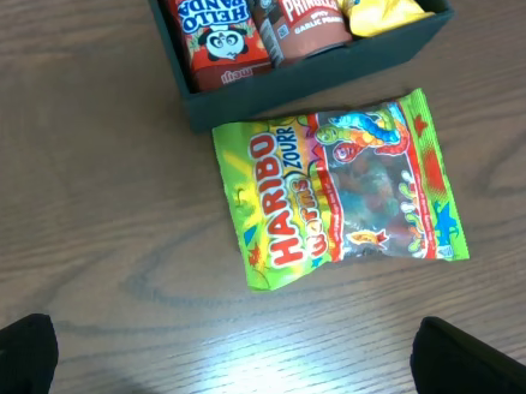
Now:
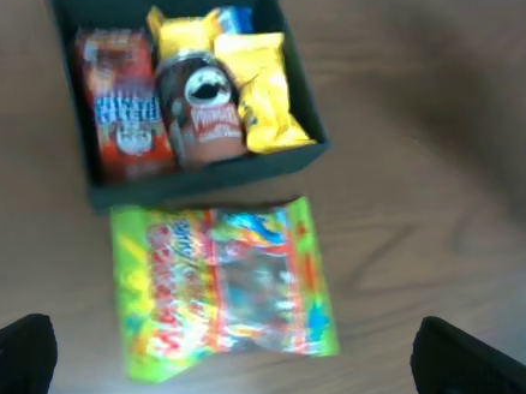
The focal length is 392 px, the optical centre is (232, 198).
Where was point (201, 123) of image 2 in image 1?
[295, 11]
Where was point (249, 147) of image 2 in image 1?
[353, 31]
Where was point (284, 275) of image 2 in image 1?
[403, 175]
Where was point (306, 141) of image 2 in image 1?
[422, 14]
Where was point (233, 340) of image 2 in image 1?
[352, 247]
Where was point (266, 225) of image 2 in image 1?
[378, 123]
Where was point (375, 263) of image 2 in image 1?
[512, 156]
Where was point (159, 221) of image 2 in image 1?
[260, 131]
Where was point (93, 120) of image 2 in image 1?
[179, 28]
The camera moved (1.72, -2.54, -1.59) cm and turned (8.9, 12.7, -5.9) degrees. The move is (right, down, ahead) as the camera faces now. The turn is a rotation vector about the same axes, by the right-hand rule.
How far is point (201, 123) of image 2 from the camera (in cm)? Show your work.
In image 1: (295, 11)
Lens distortion: small
With the camera's turn undone = (295, 11) rotated by (-8.9, -12.7, 5.9) degrees = (221, 86)
Shift in y = 86 − 123 = -37 px
Pixels from centre = 86 − 198 = -112 px
Depth = (focal length × move down − pixels from centre × move ahead) / shift = (392 × (-2.54) − (-112) × (-1.59)) / (-37) = (-995.68 − 178.08) / (-37) = -1173.76 / (-37) = 31.7 cm
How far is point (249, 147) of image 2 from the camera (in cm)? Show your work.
In image 1: (353, 31)
Lens distortion: small
With the camera's turn undone = (353, 31) rotated by (-8.9, -12.7, 5.9) degrees = (271, 112)
Shift in y = 112 − 147 = -35 px
Pixels from centre = 112 − 198 = -86 px
Depth = (focal length × move down − pixels from centre × move ahead) / shift = (392 × (-2.54) − (-86) × (-1.59)) / (-35) = (-995.68 − 136.74) / (-35) = -1132.42 / (-35) = 32.4 cm
